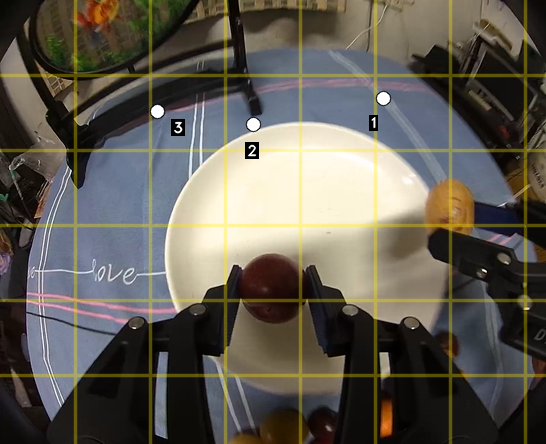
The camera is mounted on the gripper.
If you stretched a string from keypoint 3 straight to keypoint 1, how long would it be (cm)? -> 39.7
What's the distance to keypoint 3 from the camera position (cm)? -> 30.5
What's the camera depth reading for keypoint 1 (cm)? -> 27.9
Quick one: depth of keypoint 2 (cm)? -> 27.5
